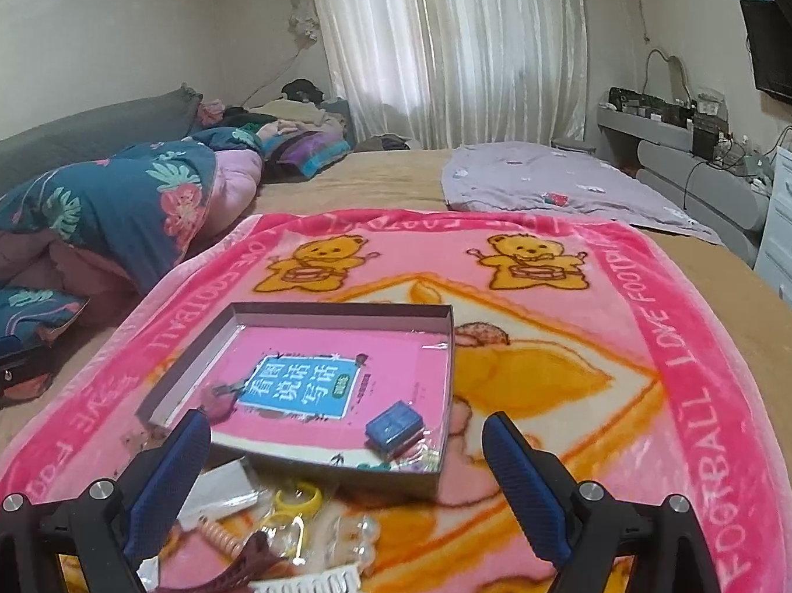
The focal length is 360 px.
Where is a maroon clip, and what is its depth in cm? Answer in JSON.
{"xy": [239, 574], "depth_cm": 17.8}
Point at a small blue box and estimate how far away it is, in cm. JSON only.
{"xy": [393, 427], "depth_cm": 28.9}
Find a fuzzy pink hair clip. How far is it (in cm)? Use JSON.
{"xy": [221, 396], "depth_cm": 34.9}
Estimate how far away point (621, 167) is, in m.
1.988
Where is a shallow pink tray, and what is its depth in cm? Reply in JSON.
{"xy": [186, 370], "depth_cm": 40.4}
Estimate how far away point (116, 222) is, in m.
0.531
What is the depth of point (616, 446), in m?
0.242
